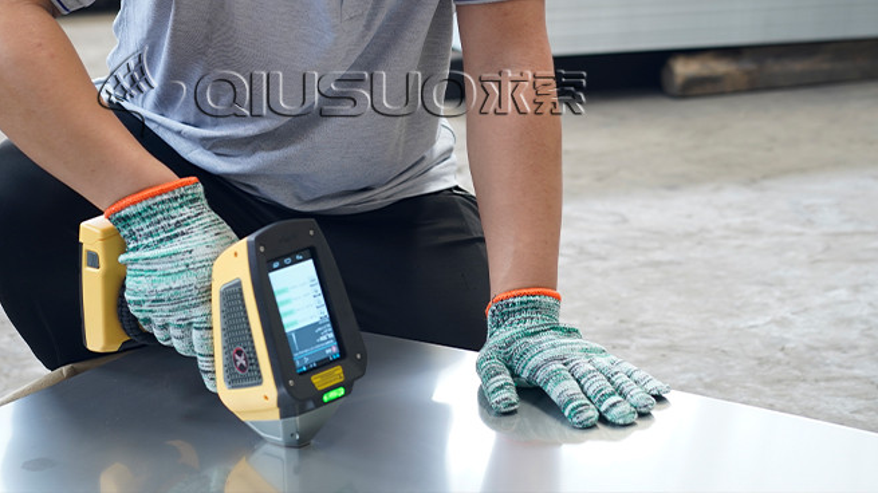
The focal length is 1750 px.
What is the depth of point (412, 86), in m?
2.02
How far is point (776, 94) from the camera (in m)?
3.73
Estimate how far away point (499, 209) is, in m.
1.91
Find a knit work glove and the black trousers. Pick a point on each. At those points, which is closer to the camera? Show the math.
Knit work glove: at (172, 264), depth ≈ 170.0 cm
Black trousers: at (369, 252), depth ≈ 205.6 cm
Depths: 170.0 < 205.6
Answer: knit work glove
